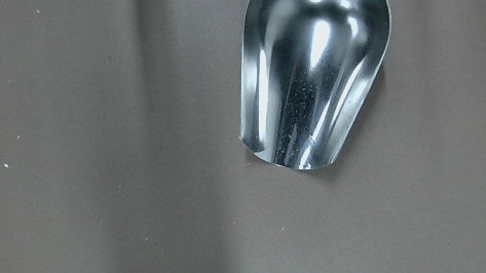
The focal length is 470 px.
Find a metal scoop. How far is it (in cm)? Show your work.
Pixel: (319, 16)
Endpoints: (245, 30), (386, 41)
Apparent size = √((386 − 245)² + (41 − 30)²) = 141 px
Physical size ≈ 9.6 cm
Depth = focal length × physical size / apparent size = 470 × 9.6 / 141 = 32.0 cm
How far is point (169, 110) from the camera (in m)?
0.357
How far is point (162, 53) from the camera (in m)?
0.358
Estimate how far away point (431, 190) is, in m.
0.351
